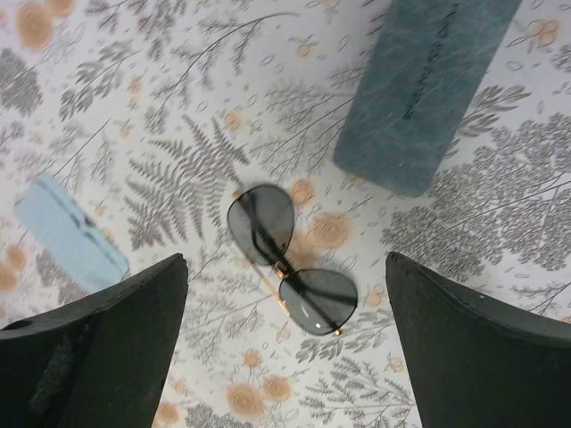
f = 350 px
| point (126, 253) camera distance | 0.352 meters |
| point (143, 253) distance from viewpoint | 0.346 meters |
| estimated 3D distance, point (143, 253) to point (255, 16) | 0.238 meters |
